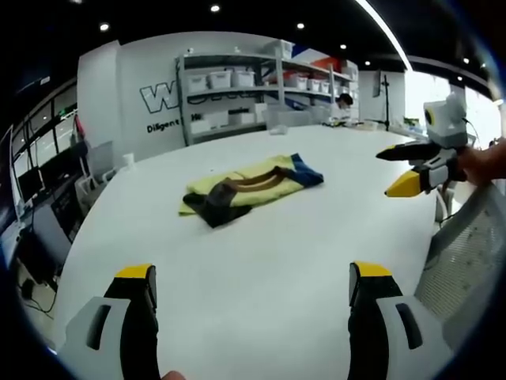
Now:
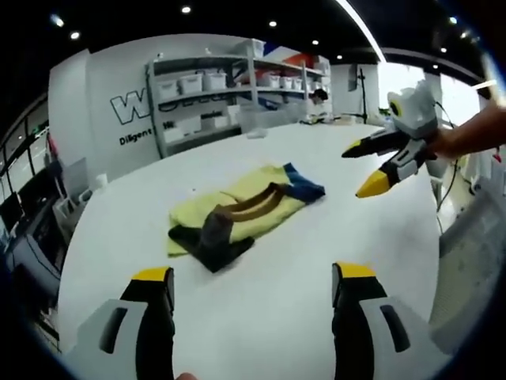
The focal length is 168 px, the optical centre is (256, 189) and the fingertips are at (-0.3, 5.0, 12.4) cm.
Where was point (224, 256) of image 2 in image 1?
[223, 215]
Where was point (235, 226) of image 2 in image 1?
[237, 195]
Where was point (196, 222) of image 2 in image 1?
[206, 190]
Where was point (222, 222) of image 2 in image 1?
[227, 190]
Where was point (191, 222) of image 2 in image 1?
[203, 190]
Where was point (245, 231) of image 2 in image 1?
[245, 200]
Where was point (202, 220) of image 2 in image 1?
[211, 187]
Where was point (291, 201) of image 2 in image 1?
[291, 183]
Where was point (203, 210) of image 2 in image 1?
[214, 182]
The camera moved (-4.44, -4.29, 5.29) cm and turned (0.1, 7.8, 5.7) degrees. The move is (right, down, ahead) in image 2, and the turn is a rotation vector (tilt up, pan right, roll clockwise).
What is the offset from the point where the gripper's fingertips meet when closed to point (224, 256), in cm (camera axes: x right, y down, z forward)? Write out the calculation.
Same point in image 1: (223, 215)
Lens distortion: too large to triangulate
Depth ≈ 22.3 cm
Right of the camera ≈ -4.6 cm
Down from the camera ≈ 9.5 cm
From the fingertips = (right, down, depth) − fingertips = (-4.6, 9.5, 22.3) − (-0.3, 5.0, 12.4) = (-4.3, 4.5, 9.9) cm
Would closing now pinch that exact spot? no
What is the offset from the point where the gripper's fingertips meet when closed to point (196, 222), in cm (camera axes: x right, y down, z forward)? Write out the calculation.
Same point in image 1: (206, 190)
Lens distortion: too large to triangulate
Depth ≈ 29.1 cm
Right of the camera ≈ -11.0 cm
Down from the camera ≈ 6.1 cm
From the fingertips = (right, down, depth) − fingertips = (-11.0, 6.1, 29.1) − (-0.3, 5.0, 12.4) = (-10.7, 1.1, 16.7) cm
Would closing now pinch that exact spot? no
